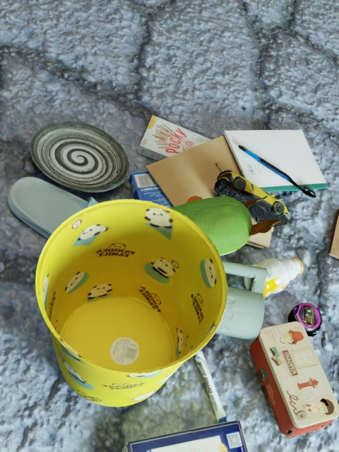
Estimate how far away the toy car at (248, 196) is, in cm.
105.8
